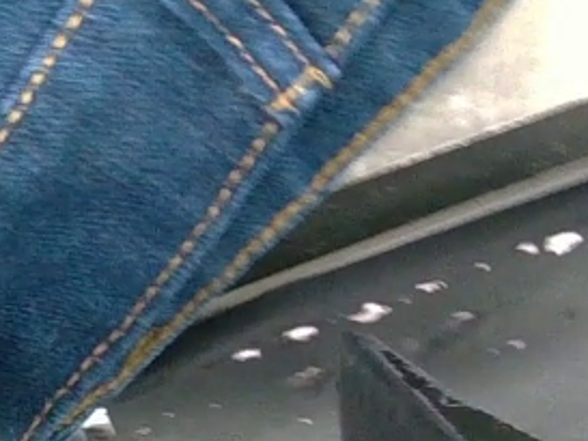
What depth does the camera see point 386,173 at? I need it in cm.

15.5

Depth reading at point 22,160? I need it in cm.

13.6

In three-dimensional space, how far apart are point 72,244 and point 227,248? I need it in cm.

2.7

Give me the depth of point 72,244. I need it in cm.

14.4

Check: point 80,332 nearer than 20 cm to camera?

Yes.

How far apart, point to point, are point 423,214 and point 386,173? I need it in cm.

1.1

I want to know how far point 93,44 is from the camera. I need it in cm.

13.3

